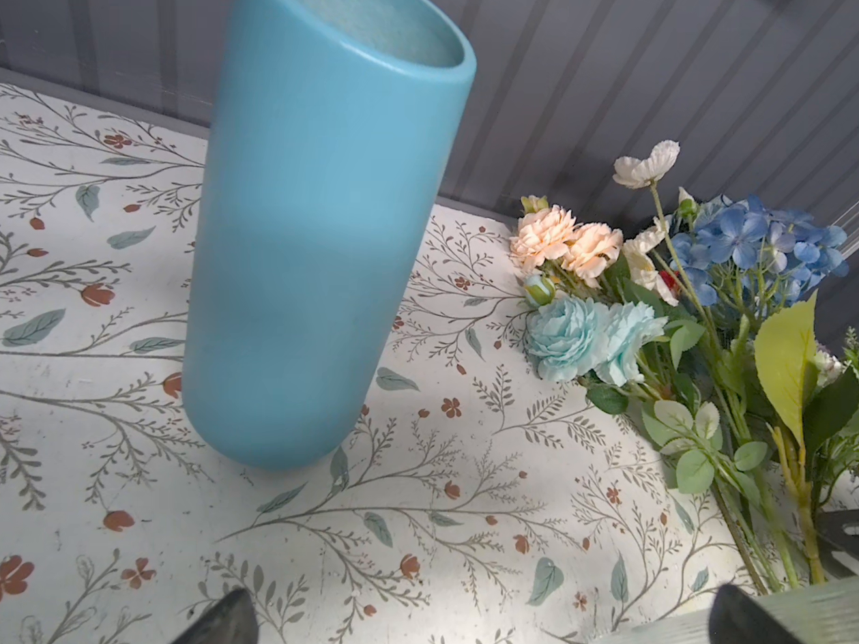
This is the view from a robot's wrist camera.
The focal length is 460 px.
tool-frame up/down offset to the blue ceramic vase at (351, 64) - up by 96mm
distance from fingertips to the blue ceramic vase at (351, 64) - 127mm
